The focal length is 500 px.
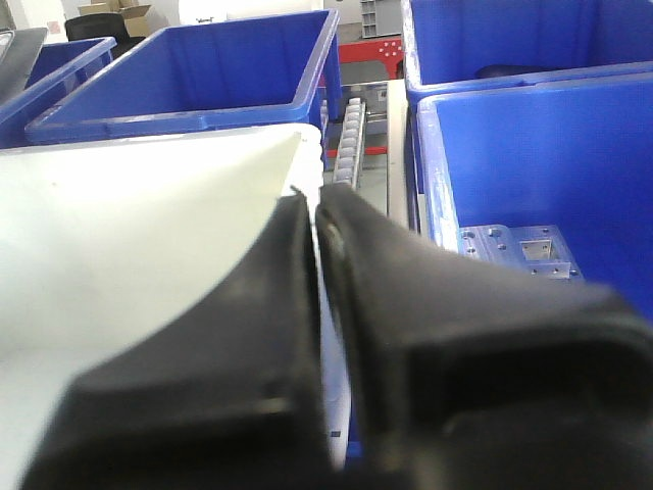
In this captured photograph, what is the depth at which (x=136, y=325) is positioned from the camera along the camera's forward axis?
0.507m

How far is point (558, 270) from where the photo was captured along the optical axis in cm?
50.7

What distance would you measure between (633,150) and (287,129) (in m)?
0.355

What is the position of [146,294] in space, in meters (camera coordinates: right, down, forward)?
(-0.163, 0.060, 0.461)

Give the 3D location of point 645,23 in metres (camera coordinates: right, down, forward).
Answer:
(0.433, -0.278, 0.690)

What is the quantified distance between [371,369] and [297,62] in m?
0.943

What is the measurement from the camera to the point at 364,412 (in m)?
0.079

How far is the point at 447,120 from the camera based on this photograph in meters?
0.500

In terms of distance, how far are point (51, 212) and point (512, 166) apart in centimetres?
43.1

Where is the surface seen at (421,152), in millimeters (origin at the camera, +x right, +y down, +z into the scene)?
(81, -65, 430)

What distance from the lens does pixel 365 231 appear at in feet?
0.298

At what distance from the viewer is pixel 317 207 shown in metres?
0.116

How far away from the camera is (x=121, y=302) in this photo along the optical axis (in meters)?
0.467

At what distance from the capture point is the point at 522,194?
53.0cm

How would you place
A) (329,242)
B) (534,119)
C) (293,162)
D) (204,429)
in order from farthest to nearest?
(534,119) → (293,162) → (329,242) → (204,429)

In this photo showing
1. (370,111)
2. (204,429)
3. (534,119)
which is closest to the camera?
(204,429)

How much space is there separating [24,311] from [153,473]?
0.497 m

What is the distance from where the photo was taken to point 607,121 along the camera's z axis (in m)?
0.488

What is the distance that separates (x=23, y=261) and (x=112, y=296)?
3.07 inches

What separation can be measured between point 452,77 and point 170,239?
2.317 ft

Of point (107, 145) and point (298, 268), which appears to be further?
point (107, 145)

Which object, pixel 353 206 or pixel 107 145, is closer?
pixel 353 206

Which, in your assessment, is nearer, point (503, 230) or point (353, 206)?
point (353, 206)
